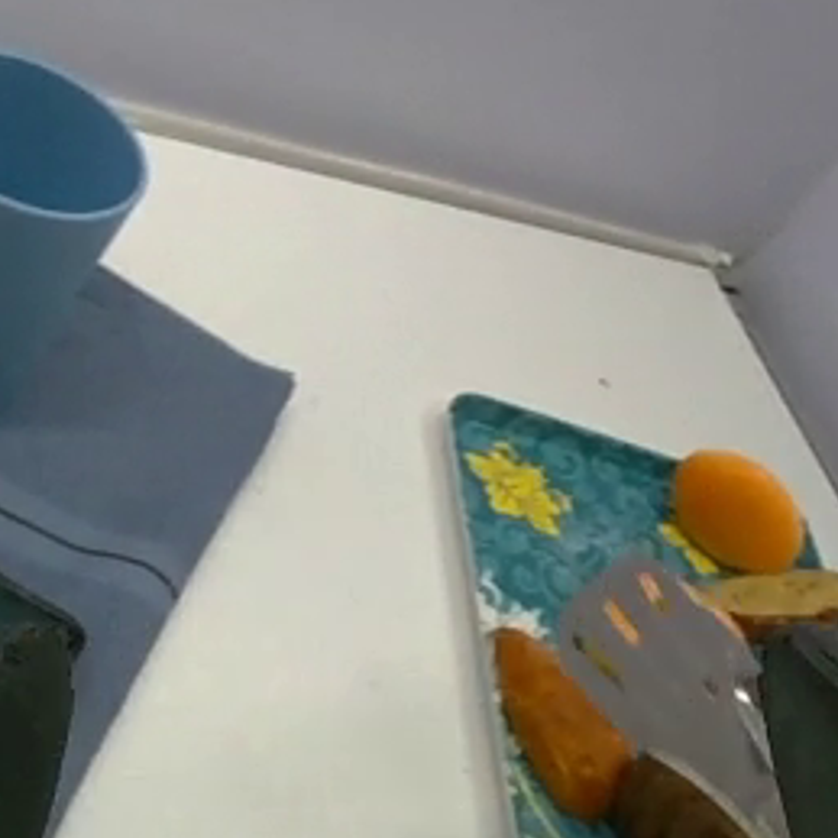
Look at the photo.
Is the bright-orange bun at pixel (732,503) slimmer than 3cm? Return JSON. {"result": false}
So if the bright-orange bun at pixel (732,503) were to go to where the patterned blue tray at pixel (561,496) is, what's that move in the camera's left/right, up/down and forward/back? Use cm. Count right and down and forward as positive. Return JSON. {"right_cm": -9.8, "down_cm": -0.3, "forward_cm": -1.9}
